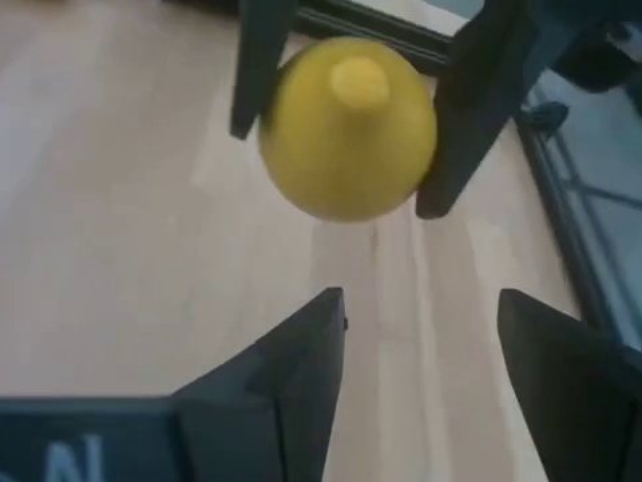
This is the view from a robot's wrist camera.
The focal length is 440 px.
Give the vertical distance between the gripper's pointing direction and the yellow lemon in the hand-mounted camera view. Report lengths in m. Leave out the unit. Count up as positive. 0.048
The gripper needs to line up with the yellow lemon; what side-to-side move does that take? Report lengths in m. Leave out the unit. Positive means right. -0.015
